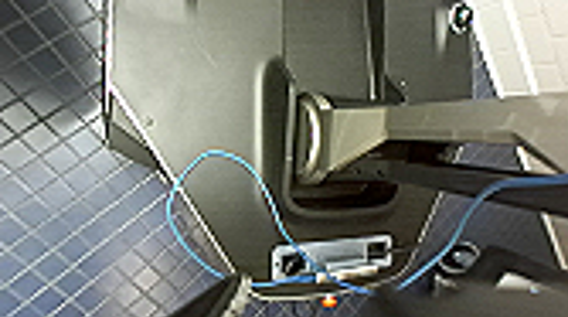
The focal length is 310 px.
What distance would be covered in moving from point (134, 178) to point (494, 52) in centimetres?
115.0

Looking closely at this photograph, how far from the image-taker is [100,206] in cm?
62.8

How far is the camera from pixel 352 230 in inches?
19.20

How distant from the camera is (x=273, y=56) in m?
0.45

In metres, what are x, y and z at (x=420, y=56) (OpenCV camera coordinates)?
(0.255, -0.191, 0.579)

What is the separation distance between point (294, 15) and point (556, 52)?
872mm

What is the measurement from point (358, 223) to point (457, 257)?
74.5cm

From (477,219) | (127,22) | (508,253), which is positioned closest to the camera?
(127,22)

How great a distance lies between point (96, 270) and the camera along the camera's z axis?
2.078ft

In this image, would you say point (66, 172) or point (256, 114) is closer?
point (256, 114)

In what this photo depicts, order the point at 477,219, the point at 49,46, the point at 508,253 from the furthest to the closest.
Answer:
the point at 477,219
the point at 508,253
the point at 49,46

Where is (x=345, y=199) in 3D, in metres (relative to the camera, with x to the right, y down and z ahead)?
(0.099, 0.066, 0.493)

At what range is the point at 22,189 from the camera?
0.57 m

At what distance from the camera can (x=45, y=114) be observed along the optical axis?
1.910 ft

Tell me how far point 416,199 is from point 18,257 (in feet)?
2.50

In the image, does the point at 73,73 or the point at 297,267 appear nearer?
the point at 297,267

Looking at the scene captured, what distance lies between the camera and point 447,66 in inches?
23.79

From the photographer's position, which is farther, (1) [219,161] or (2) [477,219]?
(2) [477,219]

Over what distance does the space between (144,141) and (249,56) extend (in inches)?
7.21

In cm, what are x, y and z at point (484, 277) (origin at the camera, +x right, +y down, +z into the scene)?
(57.0, 33.9, 85.5)

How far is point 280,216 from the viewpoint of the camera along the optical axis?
434 mm

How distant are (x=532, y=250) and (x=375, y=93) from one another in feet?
4.25

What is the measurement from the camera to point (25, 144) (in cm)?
57.2
